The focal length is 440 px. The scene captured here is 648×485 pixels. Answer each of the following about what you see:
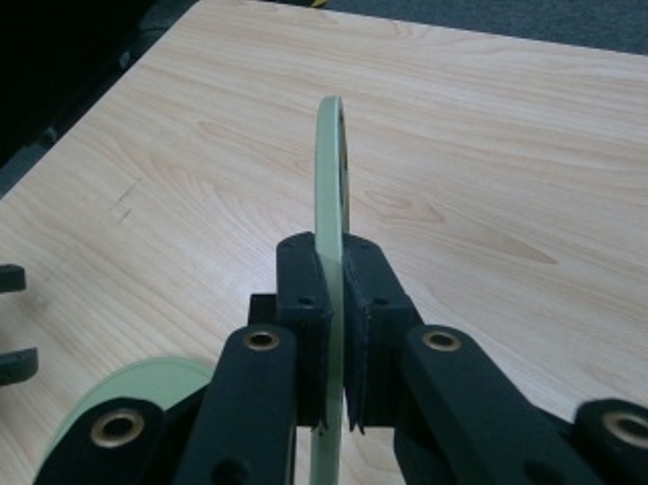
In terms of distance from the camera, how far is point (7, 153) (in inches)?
50.18

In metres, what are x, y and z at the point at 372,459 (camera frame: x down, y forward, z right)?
(0.120, 0.246, 0.026)

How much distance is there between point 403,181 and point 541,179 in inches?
3.58

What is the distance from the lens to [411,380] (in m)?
0.070

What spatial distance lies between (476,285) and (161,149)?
0.310 meters

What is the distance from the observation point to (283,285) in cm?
8.5

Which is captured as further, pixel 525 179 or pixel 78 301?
pixel 78 301

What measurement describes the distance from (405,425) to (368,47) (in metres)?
0.406

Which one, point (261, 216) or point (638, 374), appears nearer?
point (638, 374)

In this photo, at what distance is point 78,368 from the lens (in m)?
0.317

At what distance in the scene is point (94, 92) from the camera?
57.85 inches

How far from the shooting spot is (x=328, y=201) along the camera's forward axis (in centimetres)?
11.1

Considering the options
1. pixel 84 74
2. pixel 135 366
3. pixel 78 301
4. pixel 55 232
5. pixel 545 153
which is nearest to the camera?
pixel 135 366

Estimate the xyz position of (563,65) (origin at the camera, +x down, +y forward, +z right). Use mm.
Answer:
(-137, 356, 184)

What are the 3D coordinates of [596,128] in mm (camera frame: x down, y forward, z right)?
(-79, 321, 187)

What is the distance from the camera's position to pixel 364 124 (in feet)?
1.222

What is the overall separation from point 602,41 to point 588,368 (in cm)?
116.4

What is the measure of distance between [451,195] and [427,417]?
27.3 centimetres

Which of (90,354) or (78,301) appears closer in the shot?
(90,354)

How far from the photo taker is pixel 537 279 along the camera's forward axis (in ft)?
0.910

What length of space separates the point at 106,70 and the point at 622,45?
1.520 m

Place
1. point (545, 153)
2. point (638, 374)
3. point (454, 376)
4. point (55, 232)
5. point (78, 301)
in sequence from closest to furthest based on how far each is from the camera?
1. point (454, 376)
2. point (638, 374)
3. point (545, 153)
4. point (78, 301)
5. point (55, 232)

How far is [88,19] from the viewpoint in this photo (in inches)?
53.47
